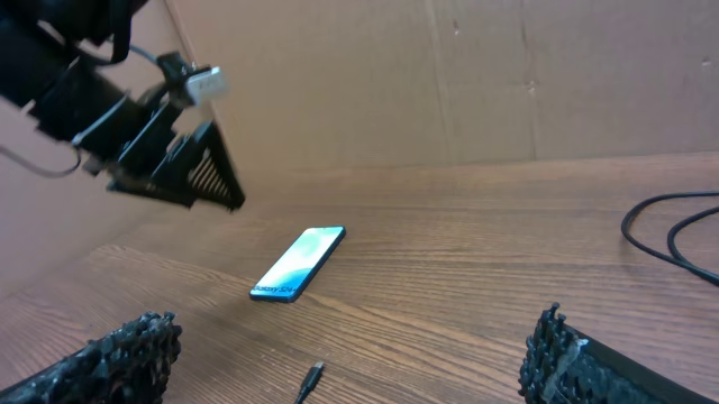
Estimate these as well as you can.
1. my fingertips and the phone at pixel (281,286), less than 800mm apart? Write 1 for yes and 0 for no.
1
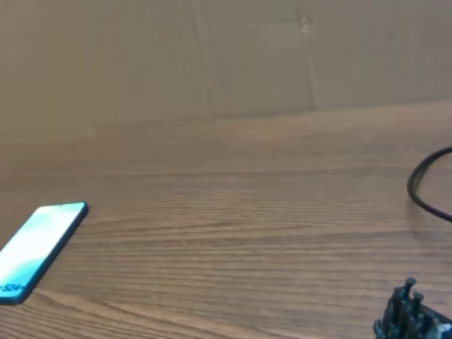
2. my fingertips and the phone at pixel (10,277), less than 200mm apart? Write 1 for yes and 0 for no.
0
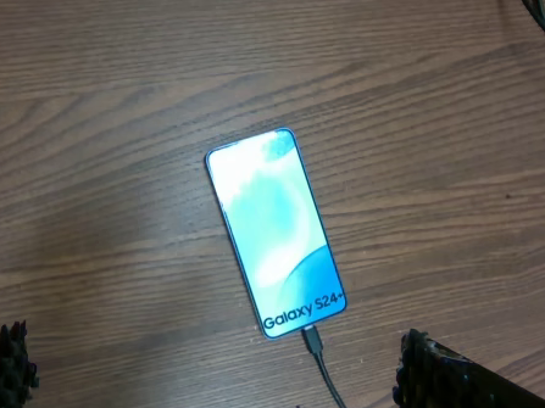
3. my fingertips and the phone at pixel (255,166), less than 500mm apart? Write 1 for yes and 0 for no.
1
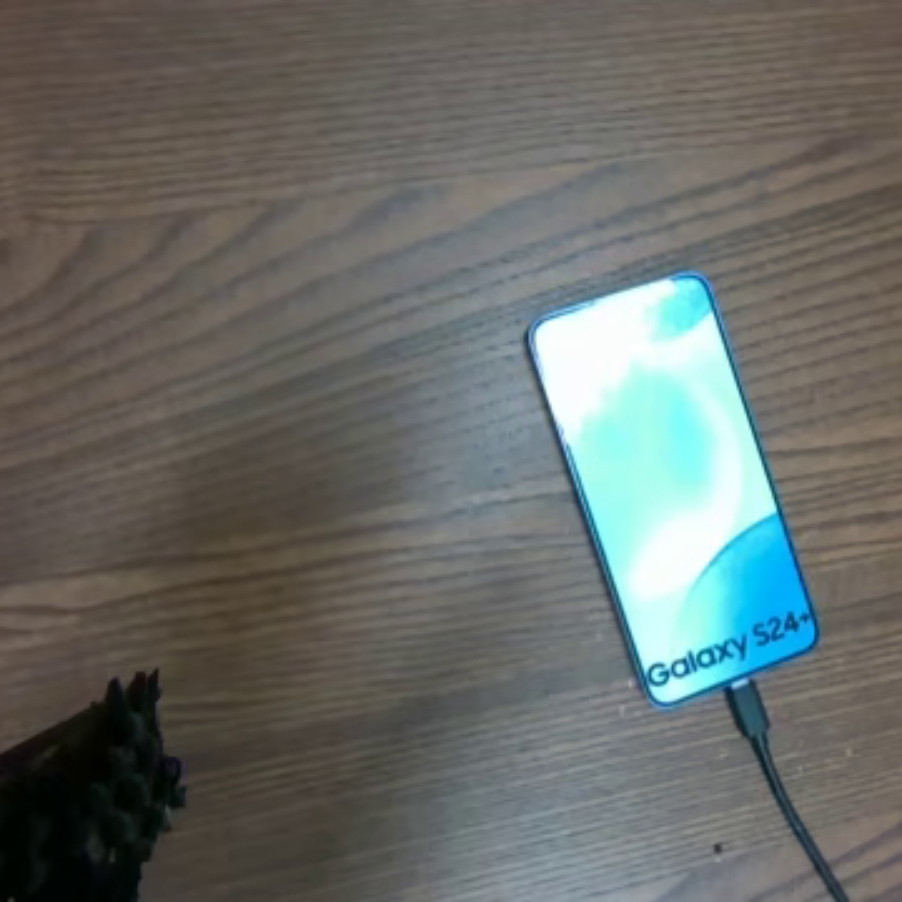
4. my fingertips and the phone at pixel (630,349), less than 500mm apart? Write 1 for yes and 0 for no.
1
